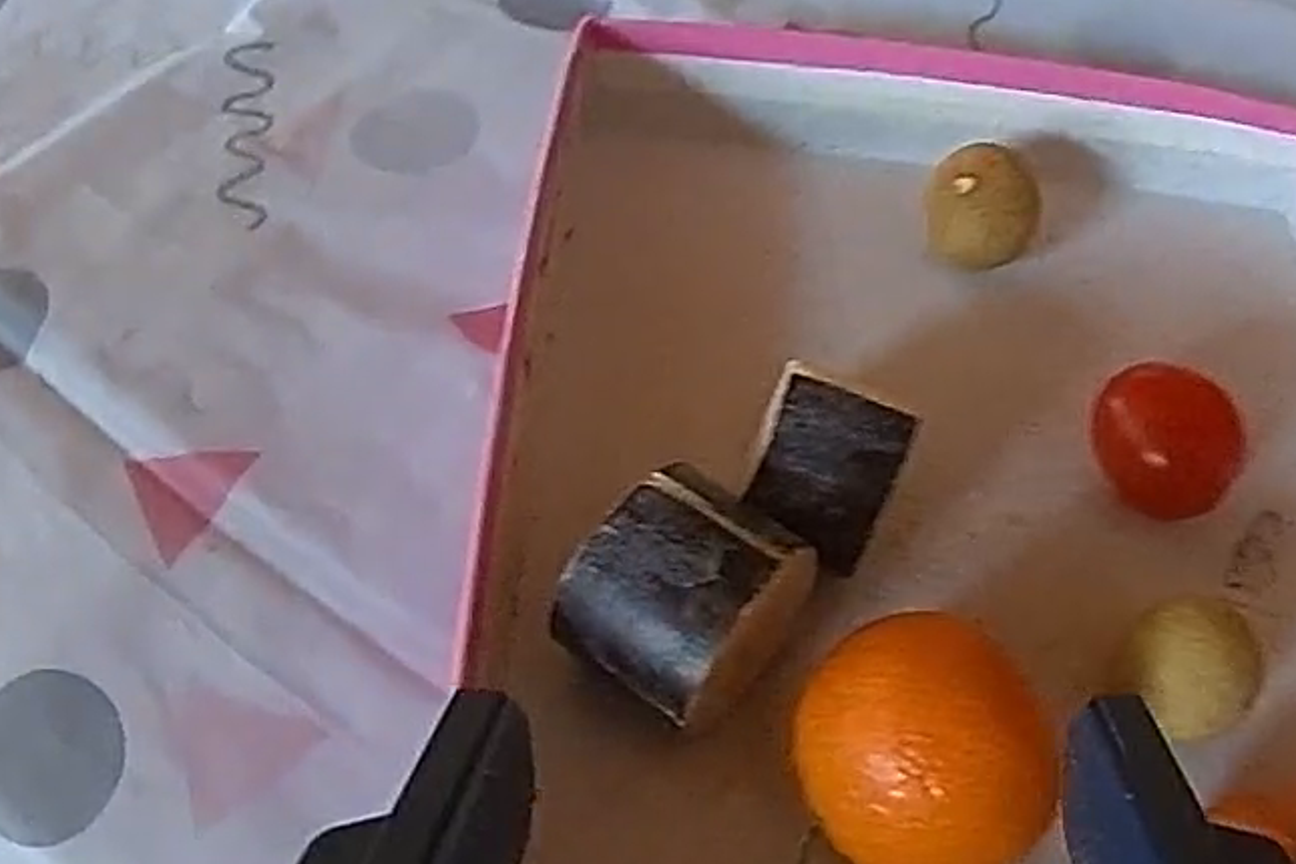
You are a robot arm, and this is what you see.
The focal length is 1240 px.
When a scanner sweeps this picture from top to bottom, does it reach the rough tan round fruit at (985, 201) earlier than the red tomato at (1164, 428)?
yes
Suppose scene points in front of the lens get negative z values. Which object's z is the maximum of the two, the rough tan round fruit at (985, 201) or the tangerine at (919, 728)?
the tangerine
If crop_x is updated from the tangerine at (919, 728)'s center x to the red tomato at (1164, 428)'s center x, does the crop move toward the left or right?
right
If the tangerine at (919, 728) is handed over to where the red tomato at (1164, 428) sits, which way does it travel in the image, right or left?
right
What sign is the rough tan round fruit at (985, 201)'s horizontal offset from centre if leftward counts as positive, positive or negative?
negative
